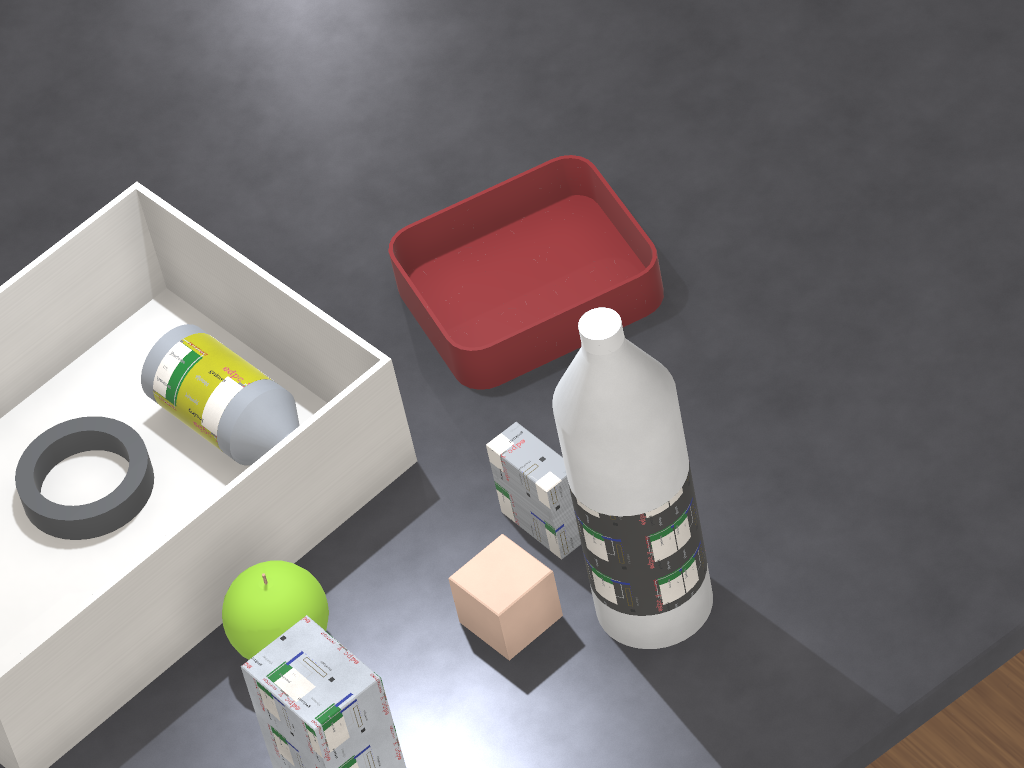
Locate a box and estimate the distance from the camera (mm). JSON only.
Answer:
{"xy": [534, 488], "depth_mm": 3102}

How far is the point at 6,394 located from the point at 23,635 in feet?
0.765

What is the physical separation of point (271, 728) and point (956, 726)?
1042 millimetres

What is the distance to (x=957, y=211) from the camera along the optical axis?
3.322 m

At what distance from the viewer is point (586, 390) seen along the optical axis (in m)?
2.897

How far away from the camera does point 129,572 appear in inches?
119.81

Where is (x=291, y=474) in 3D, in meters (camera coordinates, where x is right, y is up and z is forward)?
(-0.165, -0.068, 3.125)

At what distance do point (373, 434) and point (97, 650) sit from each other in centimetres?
27.7

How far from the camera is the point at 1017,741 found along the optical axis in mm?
3773

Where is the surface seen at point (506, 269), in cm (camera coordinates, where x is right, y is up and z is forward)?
(-0.4, 9.2, 334.9)

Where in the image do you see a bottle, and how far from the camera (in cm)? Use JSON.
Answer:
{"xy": [218, 394], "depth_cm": 321.7}

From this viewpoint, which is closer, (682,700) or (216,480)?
(682,700)

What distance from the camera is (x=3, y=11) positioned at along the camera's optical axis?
364.5 cm

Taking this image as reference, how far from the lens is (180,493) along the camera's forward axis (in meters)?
3.243

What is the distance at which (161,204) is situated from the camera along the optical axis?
10.788 feet

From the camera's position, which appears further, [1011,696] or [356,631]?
[1011,696]

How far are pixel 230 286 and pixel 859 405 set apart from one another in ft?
1.648

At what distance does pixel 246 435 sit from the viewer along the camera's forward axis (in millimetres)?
3204

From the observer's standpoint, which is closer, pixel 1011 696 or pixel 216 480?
pixel 216 480
